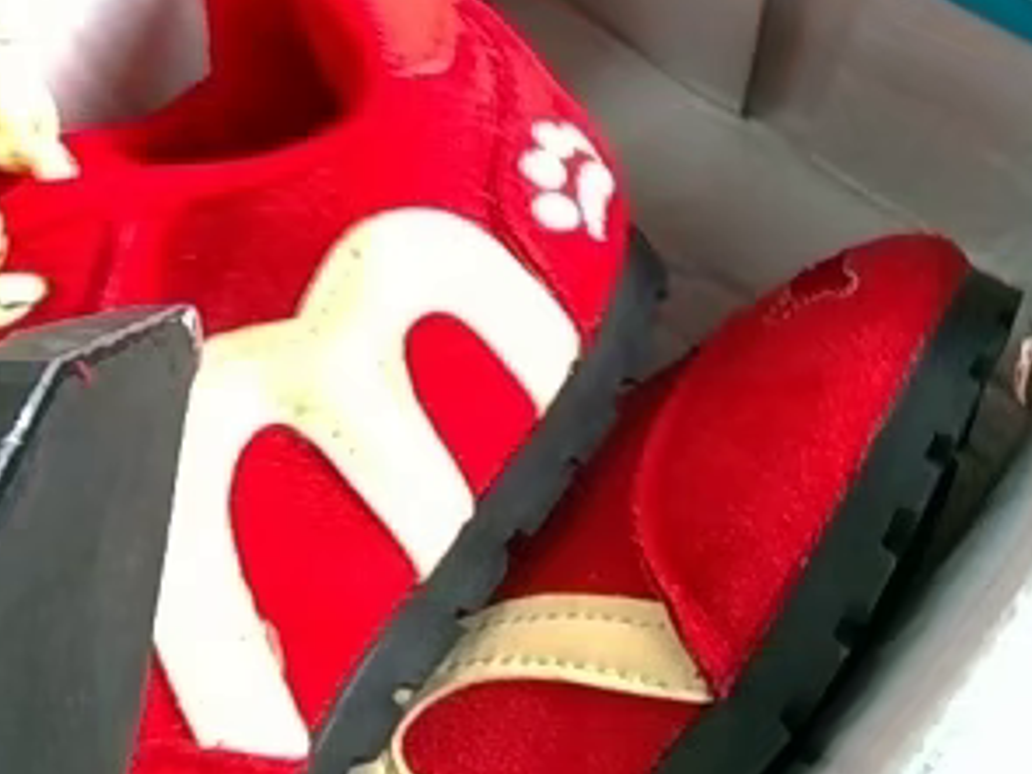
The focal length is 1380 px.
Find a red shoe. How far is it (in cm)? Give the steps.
Position in the image: (652, 674)
Edge pixels: (585, 469), (856, 669)
Apparent span = √((856 - 585)² + (669 - 469)²) = 337 px
True span ≈ 4.0 cm
Depth = focal length × true span / apparent span = 1380 × 4.0 / 337 = 16.4 cm
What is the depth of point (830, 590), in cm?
15.1
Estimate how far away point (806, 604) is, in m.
0.151
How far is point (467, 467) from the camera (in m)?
0.164
